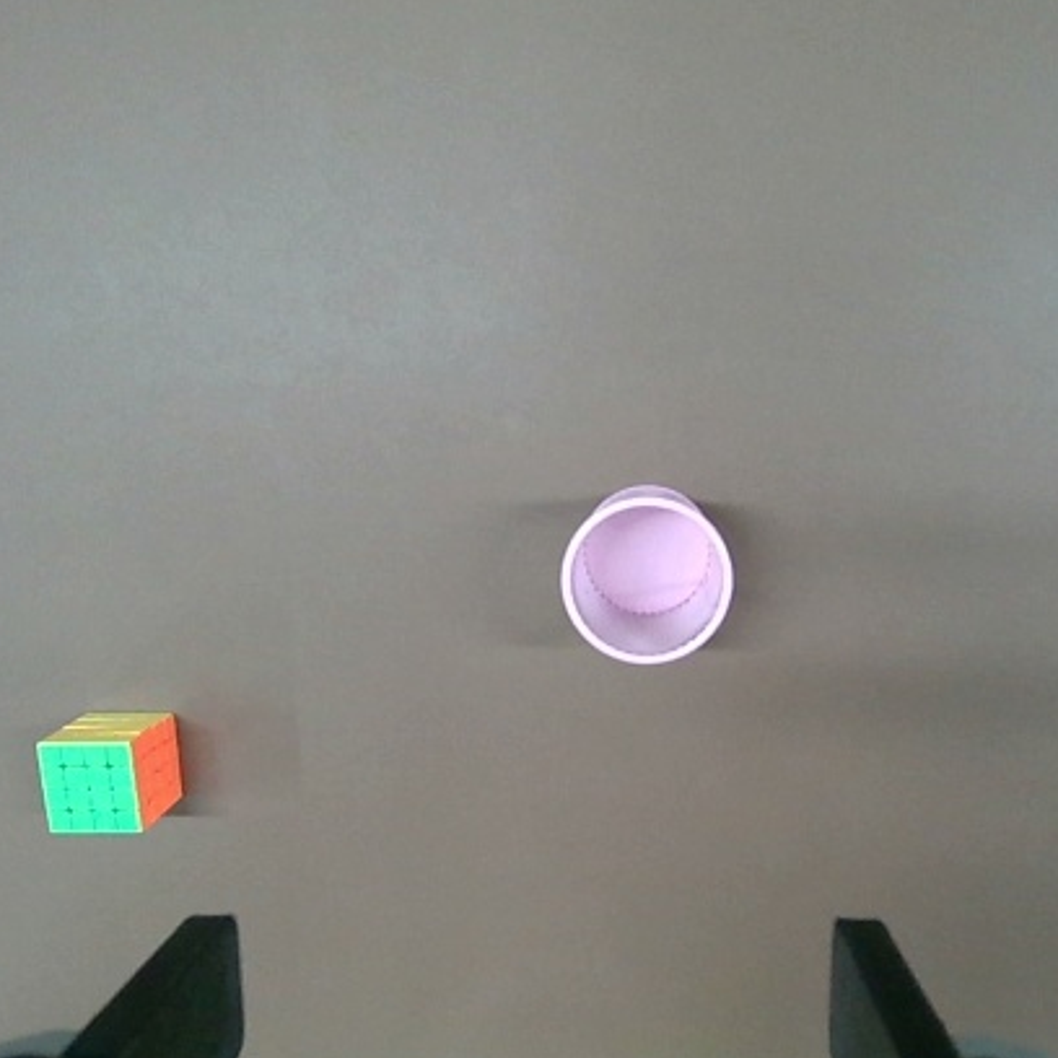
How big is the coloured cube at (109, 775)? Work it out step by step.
True size: about 7.7 cm
Edges: (106, 713), (112, 829)
Size in the image = sqrt((112 - 106)^2 + (829 - 713)^2) = 116 px
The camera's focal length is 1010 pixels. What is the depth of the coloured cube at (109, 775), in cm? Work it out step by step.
Depth = focal length * true size / size in the image = 1010 * 7.7 / 116 = 67.0 cm
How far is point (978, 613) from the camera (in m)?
0.625
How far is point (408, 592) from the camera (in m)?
0.639
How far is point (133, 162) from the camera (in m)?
0.593
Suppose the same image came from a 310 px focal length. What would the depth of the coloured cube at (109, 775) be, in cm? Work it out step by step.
Depth = focal length * true size / size in the image = 310 * 7.7 / 116 = 20.6 cm
